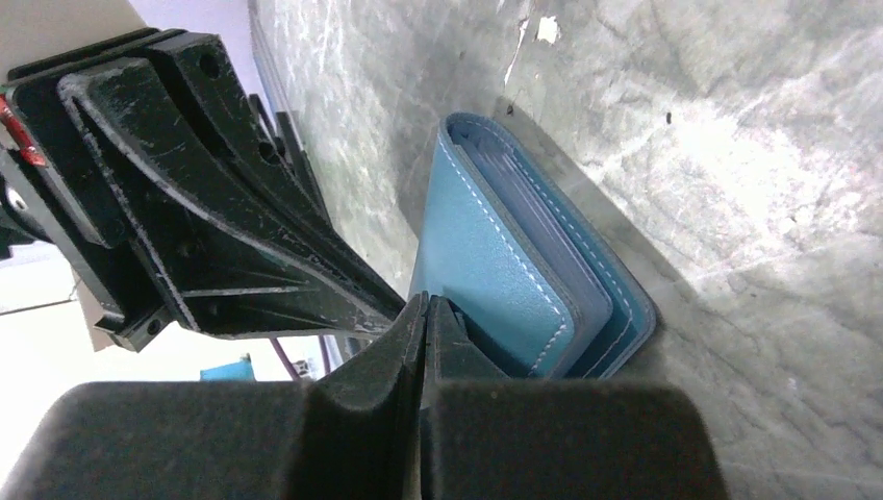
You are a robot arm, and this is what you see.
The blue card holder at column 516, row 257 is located 2.1in from the end effector's fingertips.
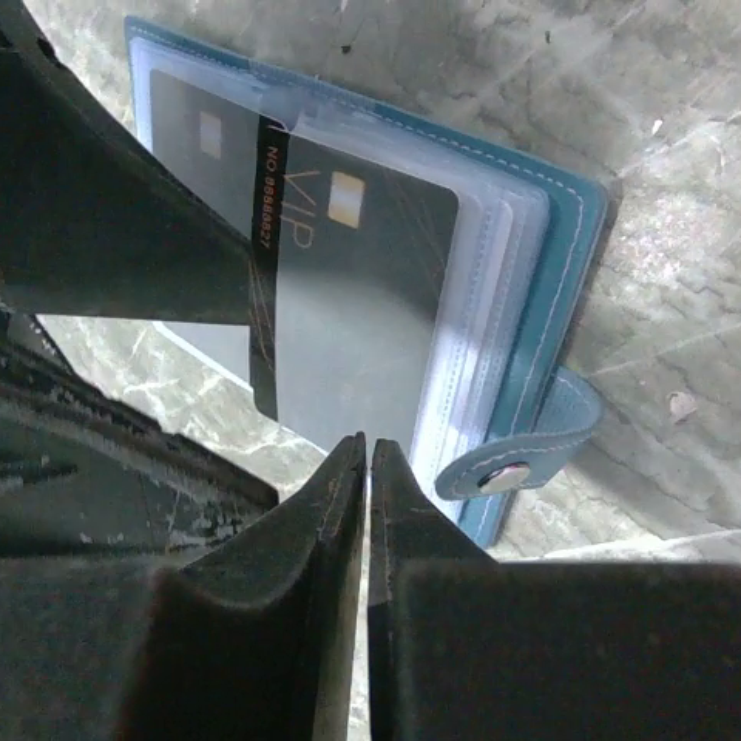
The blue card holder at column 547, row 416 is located 1.6in from the end effector's fingertips.
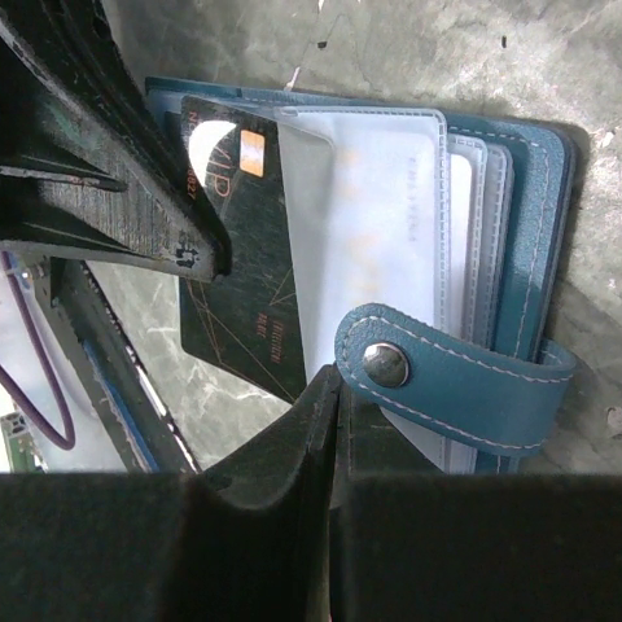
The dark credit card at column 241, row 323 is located 1.9in from the end effector's fingertips.
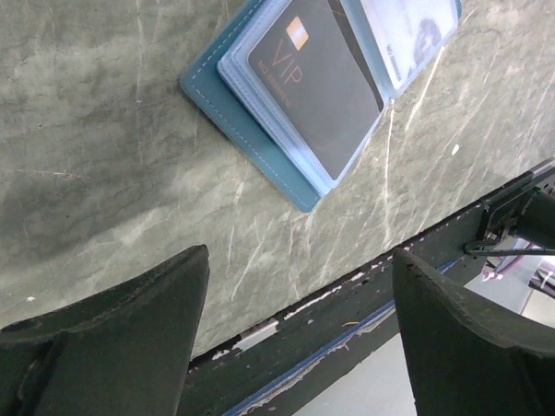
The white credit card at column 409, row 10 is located 5.4in from the end effector's fingertips.
